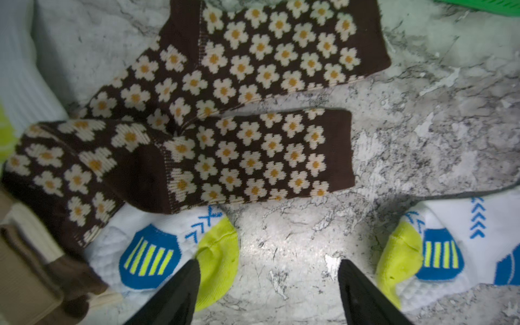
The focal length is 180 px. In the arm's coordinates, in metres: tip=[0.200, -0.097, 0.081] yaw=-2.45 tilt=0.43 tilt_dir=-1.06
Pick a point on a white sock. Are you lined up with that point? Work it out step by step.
White sock: at (481, 221)
Spot straight below the gripper: (259, 218)
Error right in the picture: about 0.217 m
Error up in the picture: about -0.007 m
Picture right, in the arm's axes = (cos(yaw), sin(yaw)) = (cos(-2.45), sin(-2.45)) = (-0.770, -0.638)
Picture up, in the arm's axes = (-sin(yaw), cos(yaw)) = (0.638, -0.770)
Move = error right * picture right + error up * picture up = 0.217 * (-0.770, -0.638) + (-0.007) * (0.638, -0.770) = (-0.172, -0.133) m
Target = tip + move = (0.200, -0.097) + (-0.172, -0.133) = (0.028, -0.230) m
Distance to move = sqrt((-0.172)^2 + (-0.133)^2) = 0.217 m
Lined up (within 0.02 m)? 0.217 >= 0.02, so no
